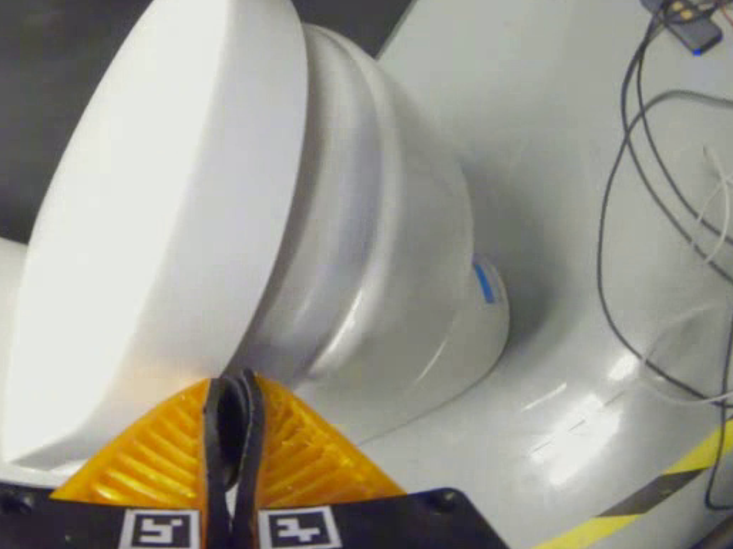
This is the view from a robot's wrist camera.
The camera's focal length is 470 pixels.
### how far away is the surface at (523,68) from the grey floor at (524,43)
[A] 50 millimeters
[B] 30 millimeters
A

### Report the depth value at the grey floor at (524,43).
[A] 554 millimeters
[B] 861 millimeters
A

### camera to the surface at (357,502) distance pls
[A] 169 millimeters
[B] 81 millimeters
B

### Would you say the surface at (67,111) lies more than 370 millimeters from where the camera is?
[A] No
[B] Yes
B

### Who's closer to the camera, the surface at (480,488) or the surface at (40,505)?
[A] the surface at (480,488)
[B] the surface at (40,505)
B

